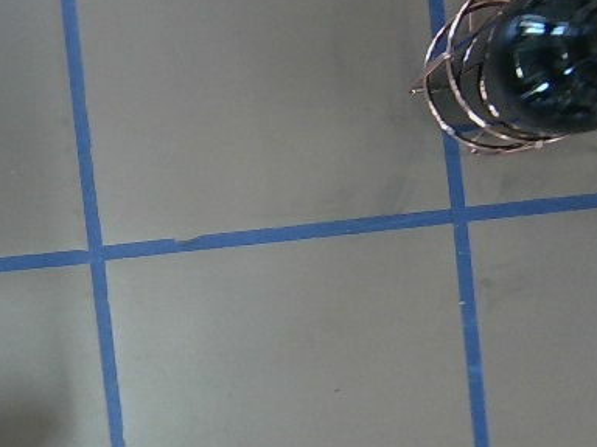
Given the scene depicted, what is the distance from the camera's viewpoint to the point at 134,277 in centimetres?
48.1

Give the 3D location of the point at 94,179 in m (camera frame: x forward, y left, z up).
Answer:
(0.478, 0.138, 0.030)

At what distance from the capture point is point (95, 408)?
48.5 centimetres

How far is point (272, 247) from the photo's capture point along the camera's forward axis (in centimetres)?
48.2

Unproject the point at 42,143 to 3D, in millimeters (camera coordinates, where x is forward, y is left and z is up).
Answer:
(477, 173, 54)

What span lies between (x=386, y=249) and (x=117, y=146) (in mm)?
193

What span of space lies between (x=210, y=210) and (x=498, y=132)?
0.648 feet

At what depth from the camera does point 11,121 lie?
47.6cm

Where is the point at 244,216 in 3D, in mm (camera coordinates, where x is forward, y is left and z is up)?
(481, 36, 5)

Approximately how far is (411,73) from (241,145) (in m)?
0.12

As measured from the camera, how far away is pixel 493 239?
0.48 m

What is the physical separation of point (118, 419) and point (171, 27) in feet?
0.88

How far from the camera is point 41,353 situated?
48.2cm

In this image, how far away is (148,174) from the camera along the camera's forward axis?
0.48m

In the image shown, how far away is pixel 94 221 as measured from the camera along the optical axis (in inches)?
18.86

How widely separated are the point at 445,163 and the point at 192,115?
17.1 centimetres

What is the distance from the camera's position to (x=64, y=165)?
0.48 m

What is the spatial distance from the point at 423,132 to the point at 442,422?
0.638 feet
